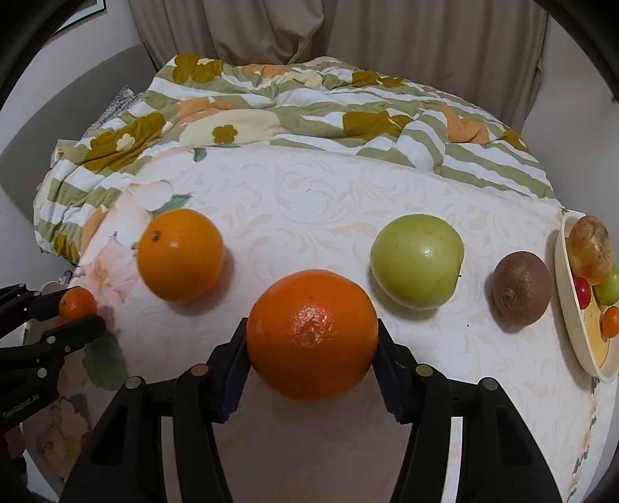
Operator: If the green apple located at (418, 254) and the deep-orange fruit located at (312, 327) got mixed up and traded places, where would the deep-orange fruit located at (312, 327) sit relative to the green apple afterward, right or left?
a: left b: right
Robot: b
Operator: Suppose the green apple gets packed so it sits right over the deep-orange fruit located at (312, 327). In the photo, does the green apple move right or left?
a: right b: left
Robot: b
